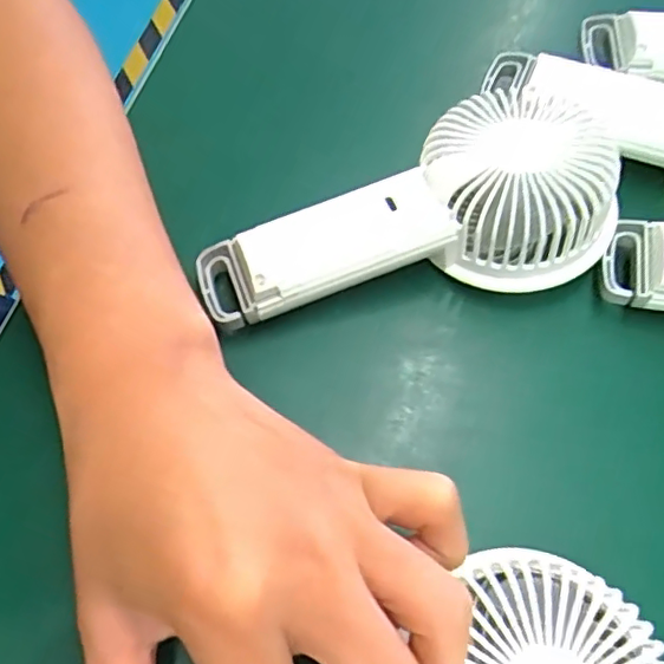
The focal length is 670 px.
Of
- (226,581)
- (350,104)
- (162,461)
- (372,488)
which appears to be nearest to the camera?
(226,581)

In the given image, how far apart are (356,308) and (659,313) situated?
0.131 metres

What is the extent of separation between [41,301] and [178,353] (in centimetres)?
5.2

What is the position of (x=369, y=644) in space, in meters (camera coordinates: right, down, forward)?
(0.009, 0.080, 0.171)

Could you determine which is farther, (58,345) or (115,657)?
(58,345)

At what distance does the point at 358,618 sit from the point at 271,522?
0.033m

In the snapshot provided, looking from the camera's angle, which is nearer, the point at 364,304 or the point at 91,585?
the point at 91,585

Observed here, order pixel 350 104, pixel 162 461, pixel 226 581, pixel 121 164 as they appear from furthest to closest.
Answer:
pixel 350 104 > pixel 121 164 > pixel 162 461 > pixel 226 581

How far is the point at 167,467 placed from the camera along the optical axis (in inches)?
7.47

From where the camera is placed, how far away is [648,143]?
0.305 meters

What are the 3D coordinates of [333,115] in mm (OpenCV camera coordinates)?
(2, -197, 609)

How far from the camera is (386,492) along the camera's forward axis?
0.690ft

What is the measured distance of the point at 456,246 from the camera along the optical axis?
28.1 cm

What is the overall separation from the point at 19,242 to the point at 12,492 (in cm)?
9.1

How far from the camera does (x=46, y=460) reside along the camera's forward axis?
0.240m

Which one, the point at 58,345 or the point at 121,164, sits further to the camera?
the point at 121,164

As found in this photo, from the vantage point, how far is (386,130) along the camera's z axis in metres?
0.589

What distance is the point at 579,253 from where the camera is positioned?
0.928 feet

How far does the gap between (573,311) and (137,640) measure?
21.4 centimetres

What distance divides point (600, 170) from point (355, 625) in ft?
0.787

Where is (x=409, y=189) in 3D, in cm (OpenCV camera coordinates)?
(3.2, -5.9, 27.9)

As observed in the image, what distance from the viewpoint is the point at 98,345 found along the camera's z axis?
21.6 cm

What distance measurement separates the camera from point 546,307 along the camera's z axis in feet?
0.963
